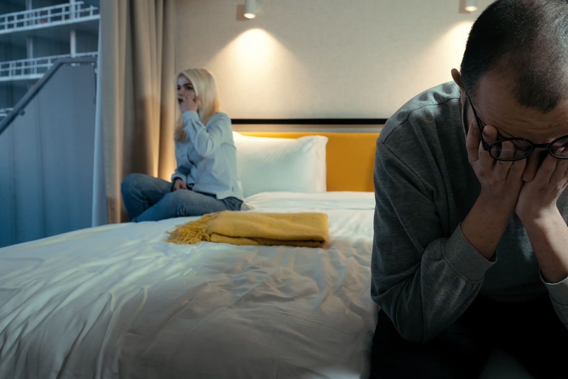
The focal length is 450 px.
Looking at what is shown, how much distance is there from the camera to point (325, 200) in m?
2.51

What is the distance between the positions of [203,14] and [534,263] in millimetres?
3253

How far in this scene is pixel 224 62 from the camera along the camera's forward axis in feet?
11.5

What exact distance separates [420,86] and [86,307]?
8.41 ft

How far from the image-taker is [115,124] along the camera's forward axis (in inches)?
119

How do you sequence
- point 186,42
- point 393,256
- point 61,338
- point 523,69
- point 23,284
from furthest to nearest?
point 186,42 → point 23,284 → point 61,338 → point 393,256 → point 523,69

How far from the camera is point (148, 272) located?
4.62 feet

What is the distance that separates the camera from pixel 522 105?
0.60 meters

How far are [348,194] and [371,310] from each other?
1632 millimetres

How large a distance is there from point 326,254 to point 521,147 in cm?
97

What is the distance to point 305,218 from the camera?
1852 mm

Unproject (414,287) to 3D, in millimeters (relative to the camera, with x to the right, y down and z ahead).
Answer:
(245, 181, 831)

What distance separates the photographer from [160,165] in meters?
3.48

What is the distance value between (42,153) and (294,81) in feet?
5.49

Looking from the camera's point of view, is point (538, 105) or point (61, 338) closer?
point (538, 105)

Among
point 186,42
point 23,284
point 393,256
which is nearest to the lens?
point 393,256

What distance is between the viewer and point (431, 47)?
3.01 metres

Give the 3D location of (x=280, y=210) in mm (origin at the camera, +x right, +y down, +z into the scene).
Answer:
(-4, 100, 2357)

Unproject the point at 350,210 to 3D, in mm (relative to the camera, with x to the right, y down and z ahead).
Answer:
(350, 105, 2307)

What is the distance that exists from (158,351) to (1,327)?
388mm

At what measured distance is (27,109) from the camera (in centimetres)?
292

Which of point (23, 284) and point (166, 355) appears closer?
point (166, 355)

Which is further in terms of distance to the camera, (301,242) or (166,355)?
(301,242)
